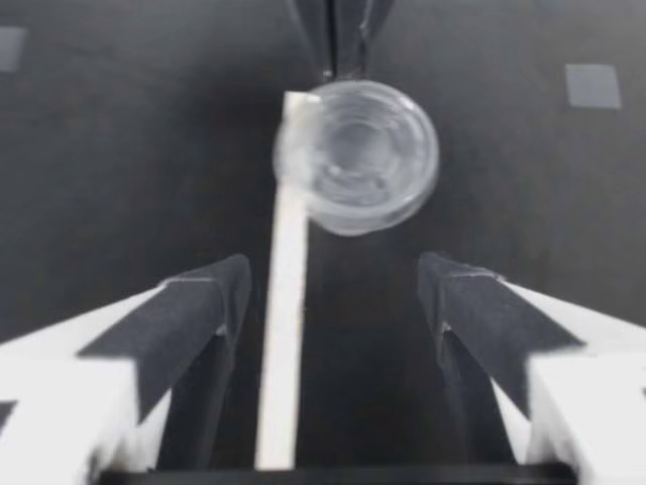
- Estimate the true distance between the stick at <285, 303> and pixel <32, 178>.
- approximately 0.09 meters
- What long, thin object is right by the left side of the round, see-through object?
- A white stick.
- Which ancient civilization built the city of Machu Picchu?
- The Inca civilization built Machu Picchu.
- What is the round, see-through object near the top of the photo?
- It looks like a clear cup.
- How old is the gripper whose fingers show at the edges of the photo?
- The photo can't show how old the gripper is.
